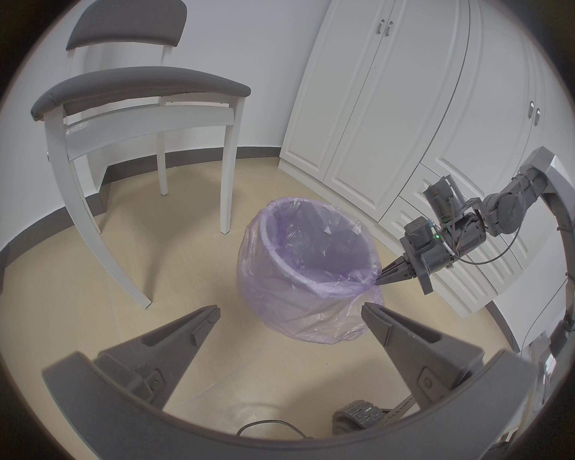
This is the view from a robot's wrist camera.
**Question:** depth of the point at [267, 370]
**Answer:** Roughly 26.8 cm from the viewpoint.

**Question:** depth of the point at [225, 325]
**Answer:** Roughly 31.6 cm from the viewpoint.

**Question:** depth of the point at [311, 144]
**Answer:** Roughly 85.7 cm from the viewpoint.

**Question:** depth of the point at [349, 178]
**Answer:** Roughly 77.8 cm from the viewpoint.

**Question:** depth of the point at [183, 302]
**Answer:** Roughly 31.8 cm from the viewpoint.

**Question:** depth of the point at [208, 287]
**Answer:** Roughly 37.0 cm from the viewpoint.

